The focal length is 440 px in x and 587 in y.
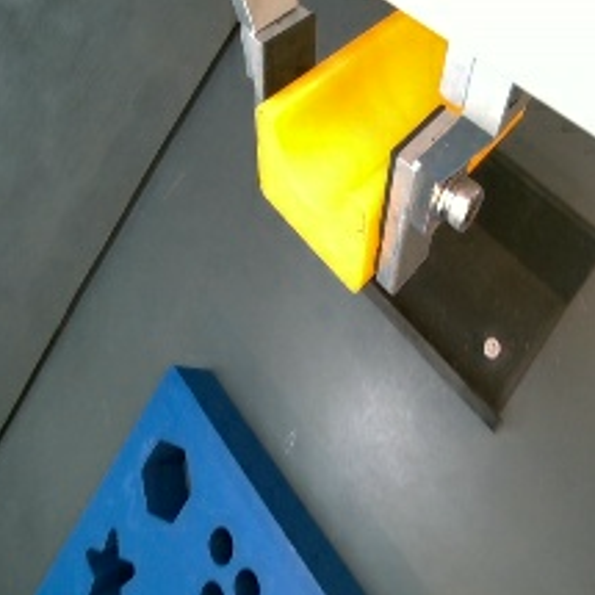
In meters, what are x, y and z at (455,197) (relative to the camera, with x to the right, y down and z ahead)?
(0.039, -0.018, 0.105)

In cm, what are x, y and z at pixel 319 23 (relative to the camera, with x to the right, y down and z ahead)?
(1.9, -17.7, 37.0)

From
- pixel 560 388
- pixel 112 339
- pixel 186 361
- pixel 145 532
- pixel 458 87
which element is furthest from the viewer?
pixel 112 339

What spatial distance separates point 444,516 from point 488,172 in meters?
0.172

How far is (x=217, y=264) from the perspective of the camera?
377mm

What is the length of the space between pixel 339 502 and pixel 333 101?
22.9 cm

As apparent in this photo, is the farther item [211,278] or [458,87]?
[211,278]

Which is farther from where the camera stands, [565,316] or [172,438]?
[172,438]

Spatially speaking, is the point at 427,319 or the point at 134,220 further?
the point at 134,220

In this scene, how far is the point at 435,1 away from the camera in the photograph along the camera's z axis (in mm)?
76

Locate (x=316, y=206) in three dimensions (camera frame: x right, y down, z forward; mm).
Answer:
(6, -21, 136)

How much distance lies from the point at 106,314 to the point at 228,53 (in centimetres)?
21.6

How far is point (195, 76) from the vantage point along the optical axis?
0.397 m

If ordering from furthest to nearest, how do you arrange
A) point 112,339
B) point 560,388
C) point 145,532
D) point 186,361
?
point 112,339
point 186,361
point 145,532
point 560,388

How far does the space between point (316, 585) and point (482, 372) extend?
0.146 metres

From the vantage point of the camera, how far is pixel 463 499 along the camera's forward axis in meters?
0.282

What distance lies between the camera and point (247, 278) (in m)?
0.364

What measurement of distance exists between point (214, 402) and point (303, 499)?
0.280 feet

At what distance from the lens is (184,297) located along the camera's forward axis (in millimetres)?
385

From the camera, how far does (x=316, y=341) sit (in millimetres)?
334

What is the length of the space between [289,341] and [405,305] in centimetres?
9.3

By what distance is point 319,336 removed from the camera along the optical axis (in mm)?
334

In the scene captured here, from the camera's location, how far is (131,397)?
0.392m
